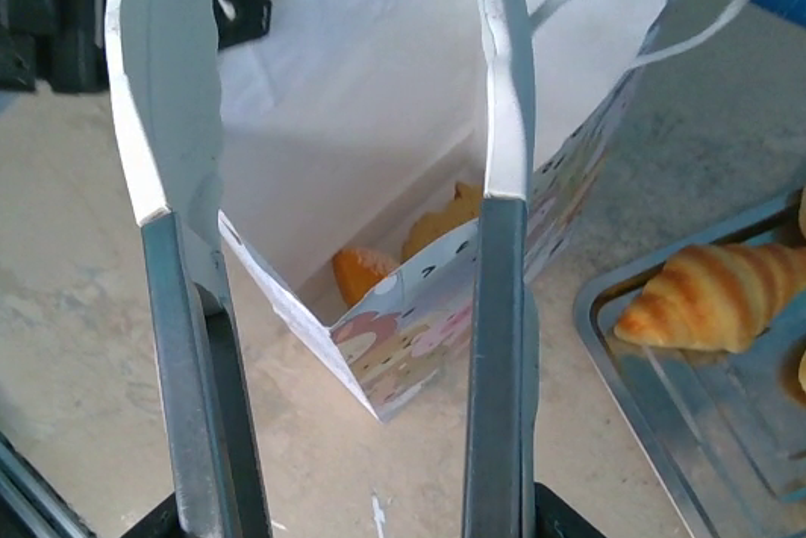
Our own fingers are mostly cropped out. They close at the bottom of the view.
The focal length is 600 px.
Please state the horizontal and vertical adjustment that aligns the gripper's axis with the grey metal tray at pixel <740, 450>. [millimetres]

Right 271 millimetres, down 208 millimetres.

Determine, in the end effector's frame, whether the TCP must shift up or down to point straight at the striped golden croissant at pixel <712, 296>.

Down.

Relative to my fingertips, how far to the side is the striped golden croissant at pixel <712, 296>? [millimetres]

Right 243 millimetres.

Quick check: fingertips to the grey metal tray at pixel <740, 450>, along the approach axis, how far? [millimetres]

258 millimetres.

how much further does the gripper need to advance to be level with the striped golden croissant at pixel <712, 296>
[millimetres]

298 millimetres.

